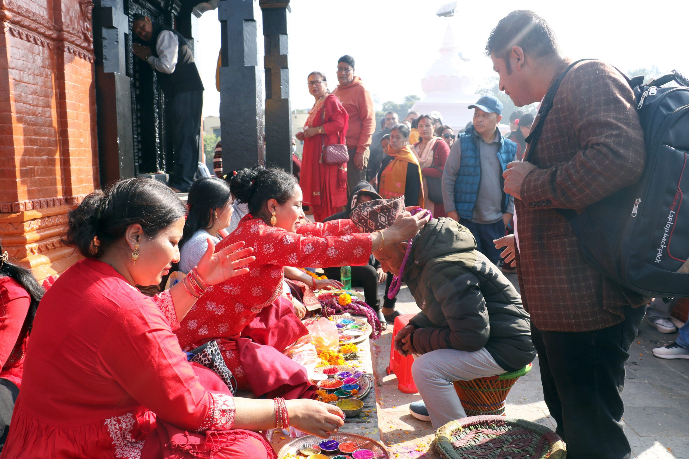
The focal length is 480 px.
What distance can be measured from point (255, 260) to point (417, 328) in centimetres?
120

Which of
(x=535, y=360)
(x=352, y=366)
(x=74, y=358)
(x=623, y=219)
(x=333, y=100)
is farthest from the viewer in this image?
(x=333, y=100)

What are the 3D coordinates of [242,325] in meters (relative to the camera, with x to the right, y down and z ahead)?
(-0.56, 0.53, 2.63)

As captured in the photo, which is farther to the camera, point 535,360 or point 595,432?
point 535,360

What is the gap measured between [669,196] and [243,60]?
4.11 m

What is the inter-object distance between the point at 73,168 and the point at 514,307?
158 inches

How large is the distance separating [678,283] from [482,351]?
3.92 feet

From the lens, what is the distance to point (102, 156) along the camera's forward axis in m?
5.00

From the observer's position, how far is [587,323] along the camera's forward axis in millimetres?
1805

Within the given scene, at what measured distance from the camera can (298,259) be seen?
98.6 inches

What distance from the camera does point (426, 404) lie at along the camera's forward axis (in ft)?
8.92

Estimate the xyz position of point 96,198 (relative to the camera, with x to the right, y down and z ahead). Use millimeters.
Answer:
(-833, -103, 1609)

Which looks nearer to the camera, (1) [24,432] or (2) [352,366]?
(1) [24,432]

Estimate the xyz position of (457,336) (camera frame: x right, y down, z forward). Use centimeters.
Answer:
(60, 58, 256)

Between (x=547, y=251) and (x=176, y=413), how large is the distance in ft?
4.85

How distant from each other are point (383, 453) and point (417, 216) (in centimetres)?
124

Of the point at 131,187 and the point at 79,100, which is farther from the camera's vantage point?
the point at 79,100

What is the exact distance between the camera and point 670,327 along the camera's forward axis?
479cm

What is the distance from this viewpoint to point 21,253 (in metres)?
3.77

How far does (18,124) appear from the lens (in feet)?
12.5

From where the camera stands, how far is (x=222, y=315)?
2.54 metres

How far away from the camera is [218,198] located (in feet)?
12.0

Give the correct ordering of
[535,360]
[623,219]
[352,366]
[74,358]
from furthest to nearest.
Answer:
1. [535,360]
2. [352,366]
3. [623,219]
4. [74,358]
